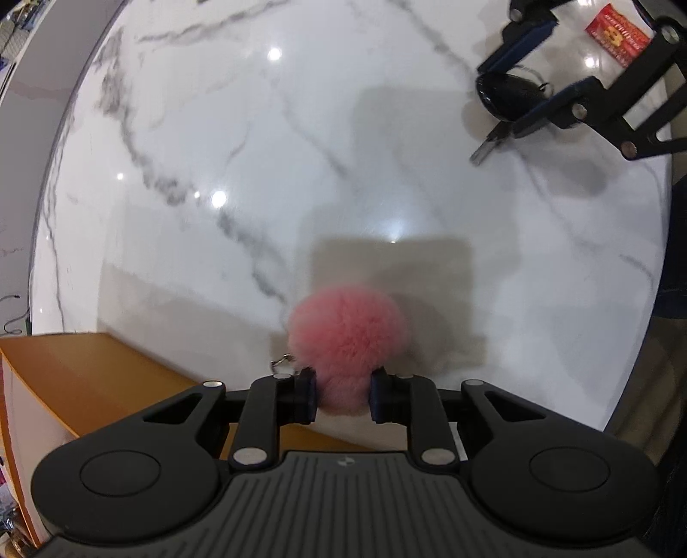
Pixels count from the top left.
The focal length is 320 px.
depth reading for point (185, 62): 7.4 inches
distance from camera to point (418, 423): 3.0 inches
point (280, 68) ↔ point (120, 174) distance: 6.0 inches
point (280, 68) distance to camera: 7.0 inches
